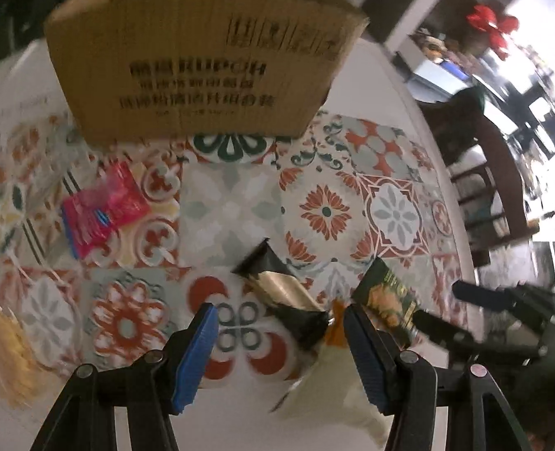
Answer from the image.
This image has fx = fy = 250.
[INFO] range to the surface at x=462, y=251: 28.2 centimetres
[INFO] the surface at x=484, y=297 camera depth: 14.6 centimetres
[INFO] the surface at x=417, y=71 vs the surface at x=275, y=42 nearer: The surface at x=275, y=42
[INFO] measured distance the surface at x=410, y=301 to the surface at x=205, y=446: 23.5 centimetres
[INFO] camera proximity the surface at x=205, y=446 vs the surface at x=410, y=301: The surface at x=205, y=446
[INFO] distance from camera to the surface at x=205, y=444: 14.2 centimetres
